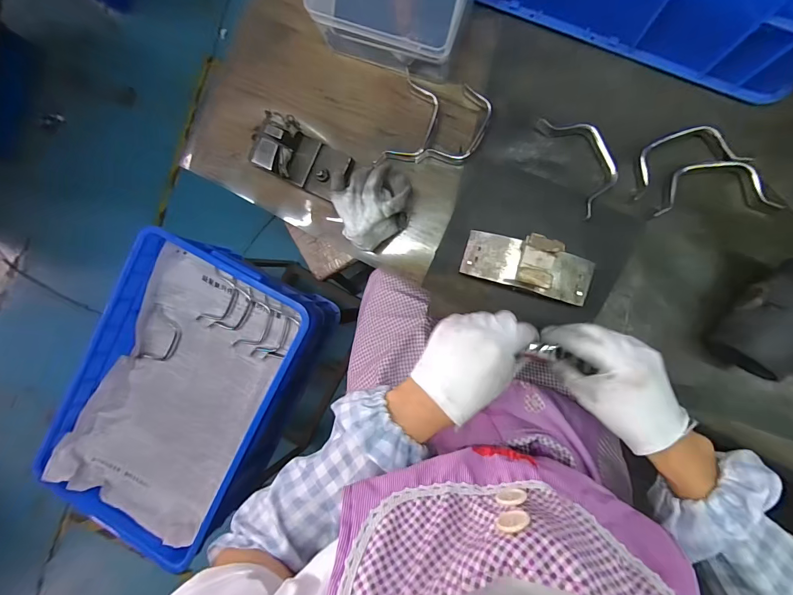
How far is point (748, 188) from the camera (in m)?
0.401
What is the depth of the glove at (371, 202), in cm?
45.1
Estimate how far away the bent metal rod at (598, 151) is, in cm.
43.4
